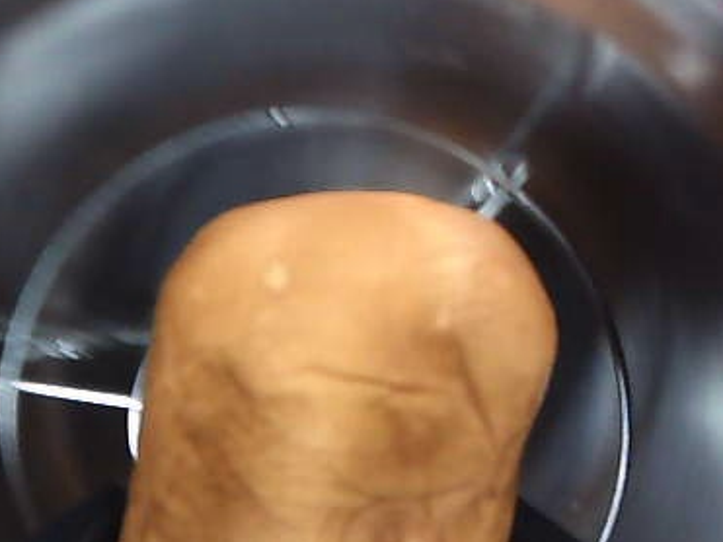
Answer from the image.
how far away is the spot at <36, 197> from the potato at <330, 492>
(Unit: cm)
10.9
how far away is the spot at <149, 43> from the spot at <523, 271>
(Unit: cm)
9.5
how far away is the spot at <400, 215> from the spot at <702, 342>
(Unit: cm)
10.0
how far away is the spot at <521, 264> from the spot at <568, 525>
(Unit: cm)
11.4
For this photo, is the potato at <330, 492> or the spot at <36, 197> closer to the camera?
potato at <330, 492>
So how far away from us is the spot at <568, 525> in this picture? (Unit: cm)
19.2
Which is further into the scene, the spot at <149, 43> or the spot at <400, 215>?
spot at <149, 43>
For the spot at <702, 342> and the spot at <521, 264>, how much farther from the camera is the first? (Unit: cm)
7.6
